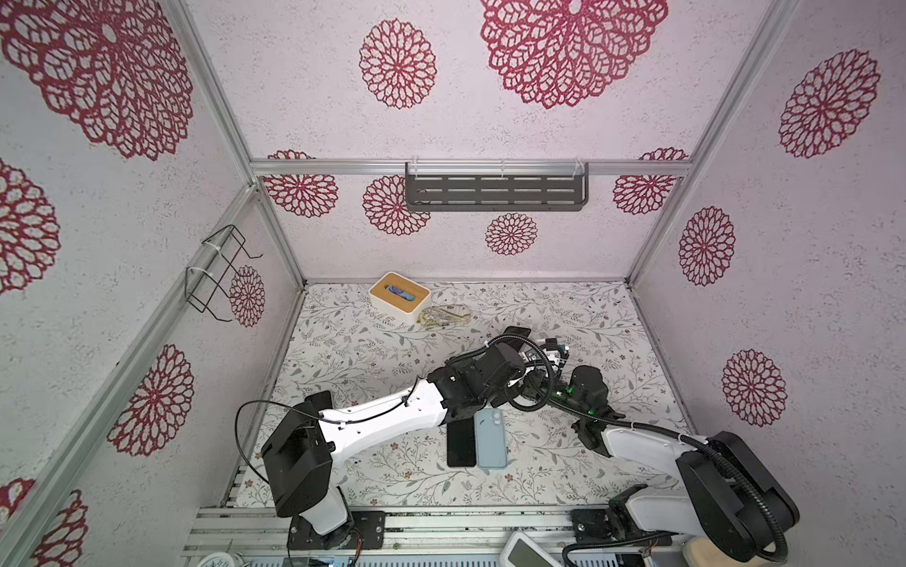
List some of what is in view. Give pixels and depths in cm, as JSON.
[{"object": "black wire rack", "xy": [200, 284], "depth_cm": 74.0}, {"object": "white tissue box wooden lid", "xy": [403, 300], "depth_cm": 110.6}, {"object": "white device at bottom", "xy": [519, 551], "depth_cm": 69.8}, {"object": "clear plastic bag", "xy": [436, 317], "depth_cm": 110.0}, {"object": "white round clock", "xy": [221, 558], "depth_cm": 69.4}, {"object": "metal base rail", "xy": [240, 536], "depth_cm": 76.1}]
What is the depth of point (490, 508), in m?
0.789
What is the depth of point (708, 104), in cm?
84.6
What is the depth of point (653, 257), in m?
1.164
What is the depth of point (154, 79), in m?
0.658
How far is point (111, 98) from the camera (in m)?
0.574
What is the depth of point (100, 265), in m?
0.556
